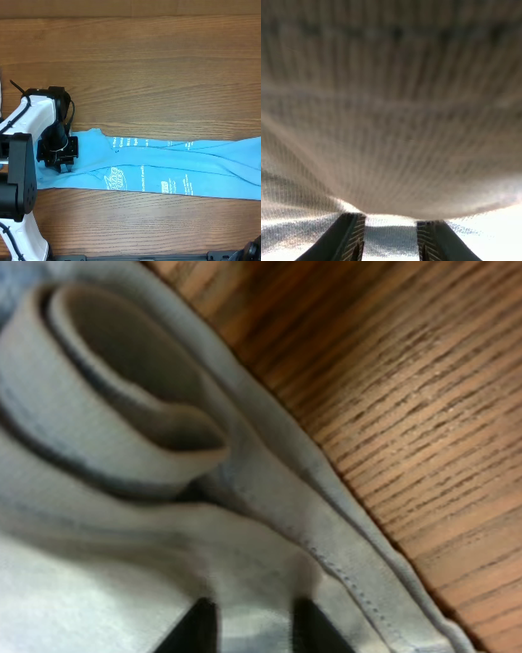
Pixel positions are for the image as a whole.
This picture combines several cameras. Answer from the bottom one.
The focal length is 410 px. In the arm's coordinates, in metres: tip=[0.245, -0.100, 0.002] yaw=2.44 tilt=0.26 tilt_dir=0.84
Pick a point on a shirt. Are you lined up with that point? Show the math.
Shirt: at (3, 559)
Spot straight below the gripper: (252, 610)
Error right in the picture ≈ -0.052 m
Error up in the picture ≈ 0.019 m
Picture right, in the arm's axes = (cos(yaw), sin(yaw)) = (cos(2.44), sin(2.44)) = (-0.764, 0.645)
Picture up, in the arm's axes = (-sin(yaw), cos(yaw)) = (-0.645, -0.764)
Move = error right × picture right + error up × picture up = -0.052 × (-0.764, 0.645) + 0.019 × (-0.645, -0.764) = (0.027, -0.048) m
New position = tip + move = (0.245, -0.100) + (0.027, -0.048) = (0.272, -0.148) m
Length of the move = √(0.027² + (-0.048)²) = 0.055 m
Lined up (within 0.02 m)? 0.055 ≥ 0.02, so no
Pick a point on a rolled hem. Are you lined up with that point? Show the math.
Rolled hem: at (105, 383)
Spot straight below the gripper: (252, 610)
Error right in the picture ≈ -0.022 m
Error up in the picture ≈ 0.057 m
Picture right, in the arm's axes = (cos(yaw), sin(yaw)) = (cos(2.44), sin(2.44)) = (-0.764, 0.645)
Picture up, in the arm's axes = (-sin(yaw), cos(yaw)) = (-0.645, -0.764)
Move = error right × picture right + error up × picture up = -0.022 × (-0.764, 0.645) + 0.057 × (-0.645, -0.764) = (-0.020, -0.058) m
New position = tip + move = (0.245, -0.100) + (-0.020, -0.058) = (0.225, -0.158) m
Length of the move = √((-0.020)² + (-0.058)²) = 0.061 m
Lined up (within 0.02 m)? 0.061 ≥ 0.02, so no
